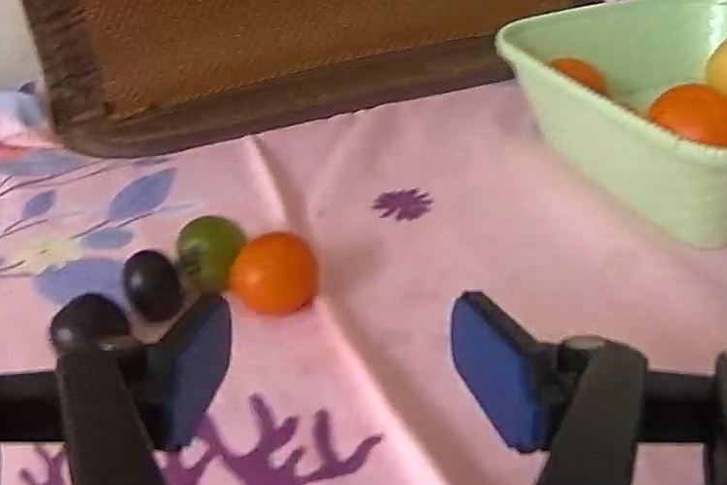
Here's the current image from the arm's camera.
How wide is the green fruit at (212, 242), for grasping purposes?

About 0.023 metres.

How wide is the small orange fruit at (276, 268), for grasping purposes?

About 0.031 metres.

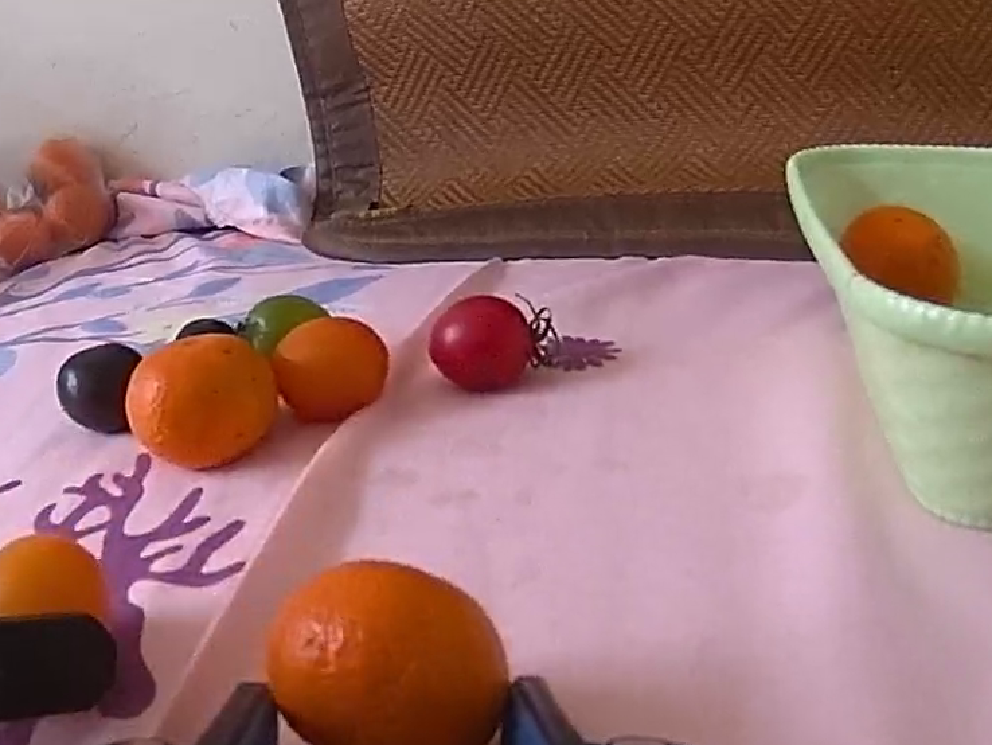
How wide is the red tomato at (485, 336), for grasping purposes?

About 0.028 metres.

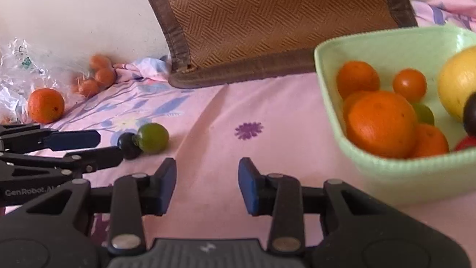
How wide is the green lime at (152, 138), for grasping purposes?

About 0.031 metres.

